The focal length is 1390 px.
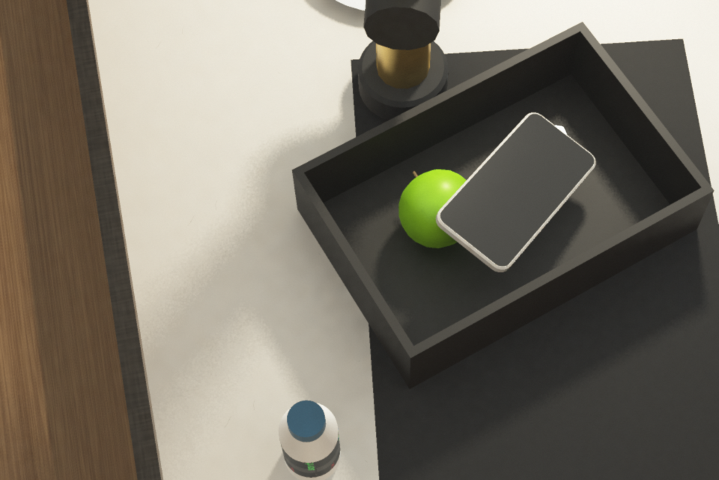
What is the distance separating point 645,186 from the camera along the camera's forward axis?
4.137 ft

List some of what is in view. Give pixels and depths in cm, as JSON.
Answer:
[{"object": "phone", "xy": [515, 192], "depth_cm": 119.2}]

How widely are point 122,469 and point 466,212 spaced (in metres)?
0.76

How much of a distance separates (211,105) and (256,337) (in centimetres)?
24.1

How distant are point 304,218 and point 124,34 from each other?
0.27 metres

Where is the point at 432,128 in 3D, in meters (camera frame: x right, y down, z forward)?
(0.066, -0.101, 1.254)

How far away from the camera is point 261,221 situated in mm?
1258

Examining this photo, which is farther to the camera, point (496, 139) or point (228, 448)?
point (496, 139)

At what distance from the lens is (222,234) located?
125.3 cm

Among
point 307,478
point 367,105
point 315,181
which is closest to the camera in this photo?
point 307,478

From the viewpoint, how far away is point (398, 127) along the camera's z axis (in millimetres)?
1217

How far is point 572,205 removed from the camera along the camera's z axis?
1.25 m

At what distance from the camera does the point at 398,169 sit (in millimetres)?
1274

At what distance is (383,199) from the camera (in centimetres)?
126.1

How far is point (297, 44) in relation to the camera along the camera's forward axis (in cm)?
134.0

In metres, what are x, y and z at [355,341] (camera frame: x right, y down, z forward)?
(-0.004, 0.088, 1.206)

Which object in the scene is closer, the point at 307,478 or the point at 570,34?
the point at 307,478

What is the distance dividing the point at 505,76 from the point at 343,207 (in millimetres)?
187
